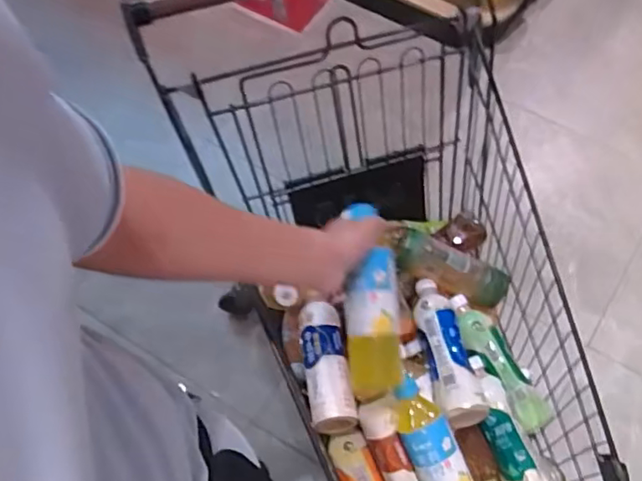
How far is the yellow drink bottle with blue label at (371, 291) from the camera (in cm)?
70.5
